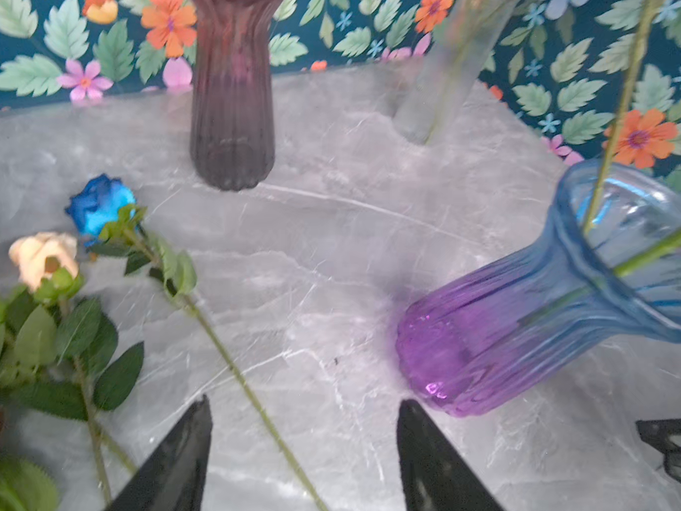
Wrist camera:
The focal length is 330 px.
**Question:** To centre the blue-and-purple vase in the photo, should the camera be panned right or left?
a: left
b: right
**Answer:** b

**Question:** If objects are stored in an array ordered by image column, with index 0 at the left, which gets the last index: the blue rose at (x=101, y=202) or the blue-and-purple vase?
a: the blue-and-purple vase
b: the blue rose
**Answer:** a

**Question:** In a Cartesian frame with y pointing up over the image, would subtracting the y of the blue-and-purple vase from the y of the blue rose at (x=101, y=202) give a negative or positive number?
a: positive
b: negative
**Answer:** a

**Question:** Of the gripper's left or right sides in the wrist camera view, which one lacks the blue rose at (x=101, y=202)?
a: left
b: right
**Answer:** b

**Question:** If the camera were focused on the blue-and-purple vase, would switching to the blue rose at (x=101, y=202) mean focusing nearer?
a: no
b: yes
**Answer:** a

